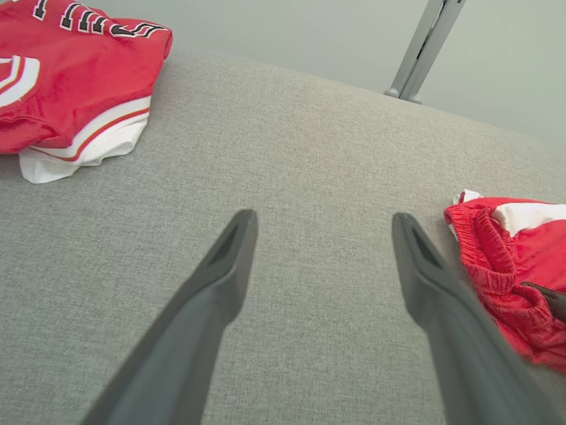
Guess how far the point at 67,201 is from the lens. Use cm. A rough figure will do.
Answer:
26 centimetres
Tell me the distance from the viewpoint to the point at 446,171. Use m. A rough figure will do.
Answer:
0.37 metres
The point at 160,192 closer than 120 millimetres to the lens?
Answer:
No
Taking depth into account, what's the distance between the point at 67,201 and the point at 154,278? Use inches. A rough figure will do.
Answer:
4 inches
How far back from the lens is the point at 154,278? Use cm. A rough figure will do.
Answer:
23 centimetres
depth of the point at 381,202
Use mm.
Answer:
313 millimetres
